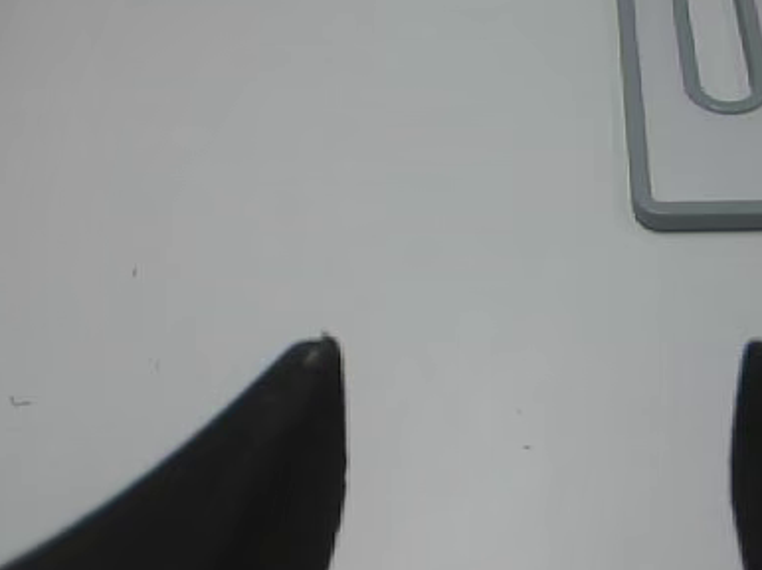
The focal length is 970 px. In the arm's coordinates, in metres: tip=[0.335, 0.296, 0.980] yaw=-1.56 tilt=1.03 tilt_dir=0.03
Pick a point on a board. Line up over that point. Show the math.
Board: at (626, 68)
Spot straight below the gripper: below the image
Error right in the image ≈ 0.042 m
Error up in the image ≈ 0.271 m
Image right, in the arm's axes = (cos(yaw), sin(yaw)) = (cos(-1.56), sin(-1.56)) = (0.011, -1.000)
Image up, in the arm's axes = (-sin(yaw), cos(yaw)) = (1.000, 0.011)
Move = error right · image right + error up · image up = 0.042 · (0.011, -1.000) + 0.271 · (1.000, 0.011) = (0.271, -0.039) m
Goal = tip + move = (0.335, 0.296) + (0.271, -0.039) = (0.606, 0.257) m
Distance to move = √(0.271² + (-0.039)²) = 0.274 m
Already lined up (within 0.02 m)? 0.274 ≥ 0.02, so no
